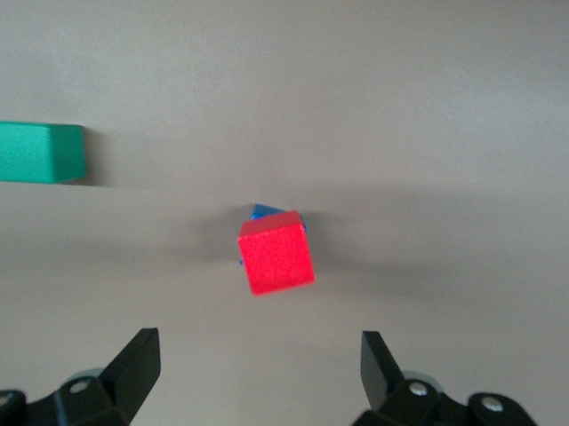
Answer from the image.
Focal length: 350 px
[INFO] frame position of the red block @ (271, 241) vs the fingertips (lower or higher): higher
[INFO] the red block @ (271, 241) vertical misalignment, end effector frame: up 0.03 m
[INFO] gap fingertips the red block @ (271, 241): 0.10 m
